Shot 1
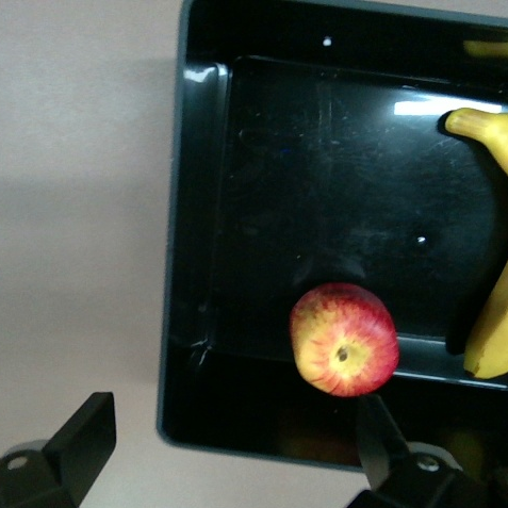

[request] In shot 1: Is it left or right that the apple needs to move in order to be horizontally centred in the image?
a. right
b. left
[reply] b
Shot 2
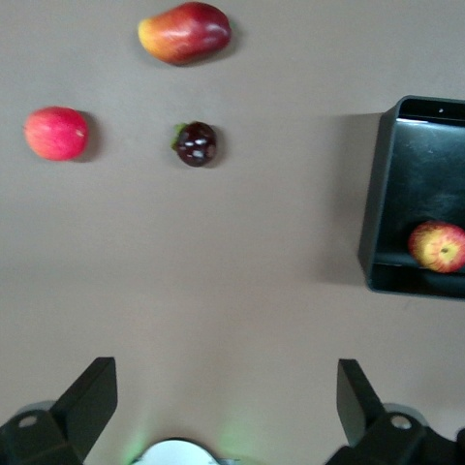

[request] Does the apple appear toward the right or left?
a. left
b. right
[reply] b
